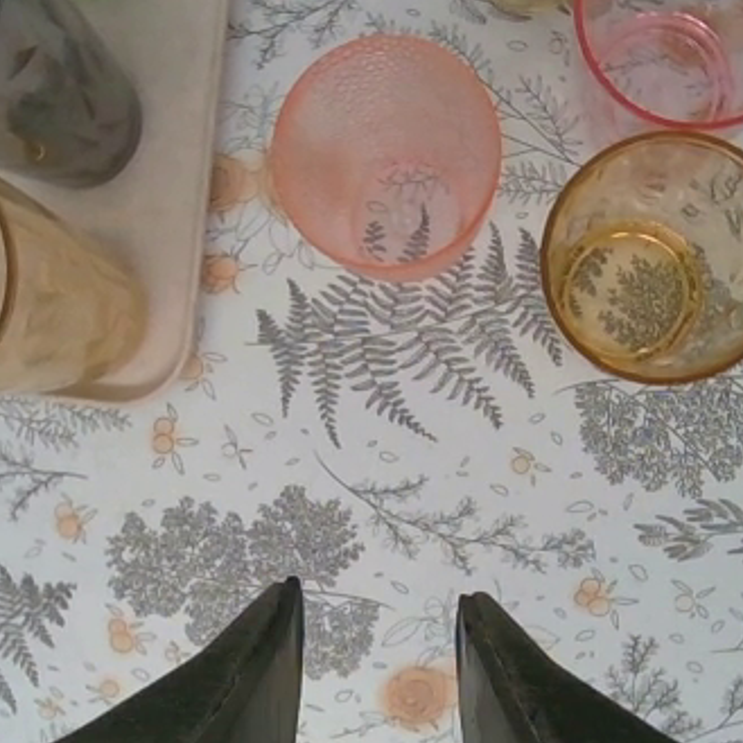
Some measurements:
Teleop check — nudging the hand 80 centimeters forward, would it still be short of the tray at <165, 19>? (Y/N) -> N
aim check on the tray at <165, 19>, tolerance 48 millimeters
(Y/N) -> N
